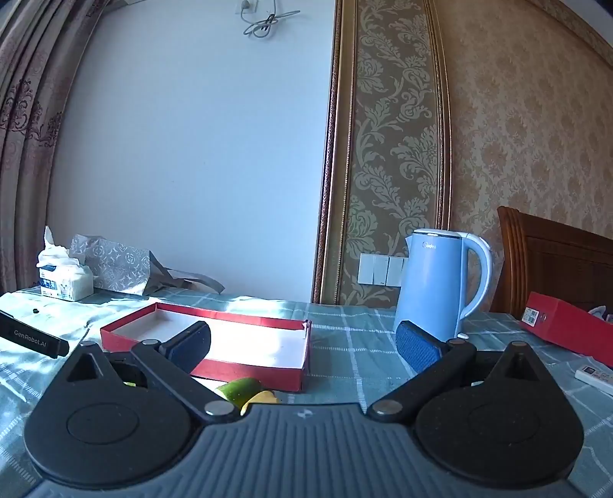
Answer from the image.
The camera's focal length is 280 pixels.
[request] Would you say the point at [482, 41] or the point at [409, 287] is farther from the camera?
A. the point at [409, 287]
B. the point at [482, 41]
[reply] B
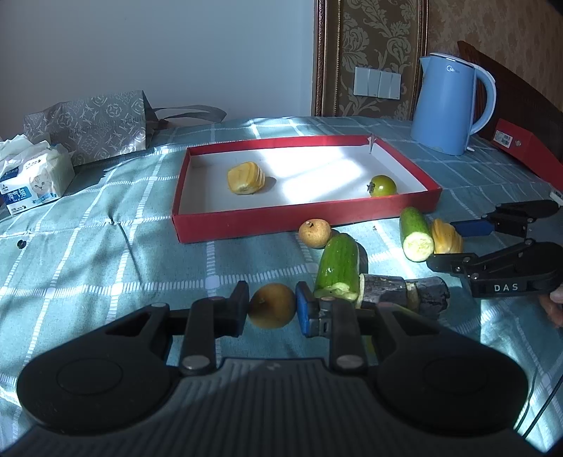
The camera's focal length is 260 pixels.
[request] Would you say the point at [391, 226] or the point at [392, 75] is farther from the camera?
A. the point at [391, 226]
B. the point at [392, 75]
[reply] B
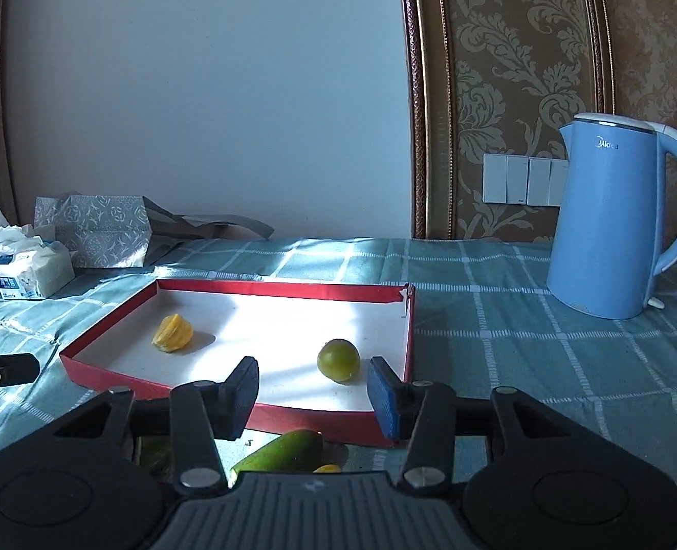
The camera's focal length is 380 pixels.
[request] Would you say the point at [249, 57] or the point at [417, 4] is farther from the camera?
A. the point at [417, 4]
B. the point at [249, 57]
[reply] B
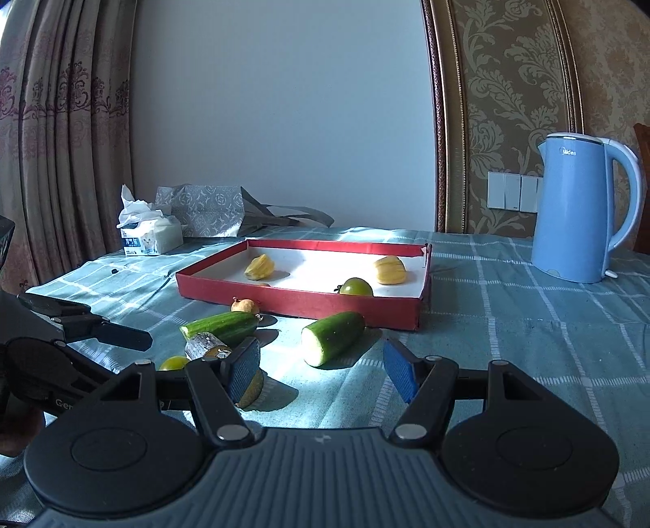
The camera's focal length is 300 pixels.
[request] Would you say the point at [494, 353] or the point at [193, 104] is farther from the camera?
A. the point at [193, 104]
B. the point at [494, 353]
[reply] A
